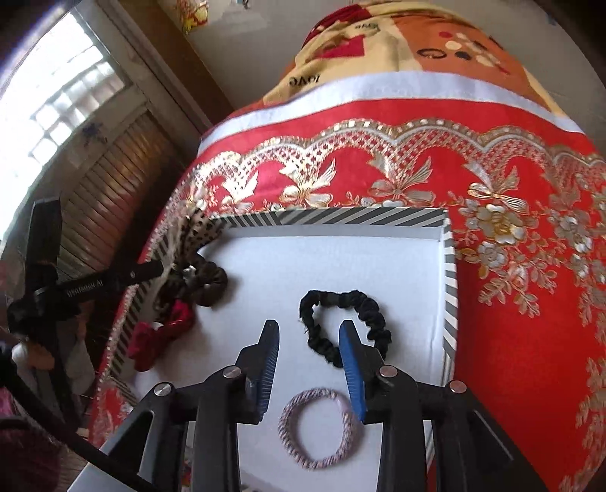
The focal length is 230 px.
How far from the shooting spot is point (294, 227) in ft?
0.708

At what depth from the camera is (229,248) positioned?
258 mm

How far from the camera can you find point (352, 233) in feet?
0.657

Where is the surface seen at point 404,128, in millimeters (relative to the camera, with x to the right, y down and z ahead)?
(112, -159, 211)

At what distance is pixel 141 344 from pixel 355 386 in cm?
24.3

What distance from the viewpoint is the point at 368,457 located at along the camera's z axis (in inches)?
4.40

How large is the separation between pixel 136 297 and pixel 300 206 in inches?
9.41

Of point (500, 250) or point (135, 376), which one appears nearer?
point (500, 250)

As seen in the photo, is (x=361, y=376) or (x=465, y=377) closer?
(x=361, y=376)

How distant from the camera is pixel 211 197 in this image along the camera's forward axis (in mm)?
336

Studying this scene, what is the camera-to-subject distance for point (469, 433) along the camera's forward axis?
0.044m

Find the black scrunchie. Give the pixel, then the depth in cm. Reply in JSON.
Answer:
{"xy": [370, 310], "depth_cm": 15.3}

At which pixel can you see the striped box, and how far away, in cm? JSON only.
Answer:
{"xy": [451, 299], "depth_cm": 11.8}

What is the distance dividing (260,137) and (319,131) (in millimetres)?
99

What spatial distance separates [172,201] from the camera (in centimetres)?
39.4

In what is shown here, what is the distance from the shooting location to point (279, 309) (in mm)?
195

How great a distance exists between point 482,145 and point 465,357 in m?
0.222

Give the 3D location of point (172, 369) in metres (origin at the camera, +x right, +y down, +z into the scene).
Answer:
(-0.143, 0.109, 0.206)

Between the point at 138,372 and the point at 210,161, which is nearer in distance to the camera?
the point at 138,372
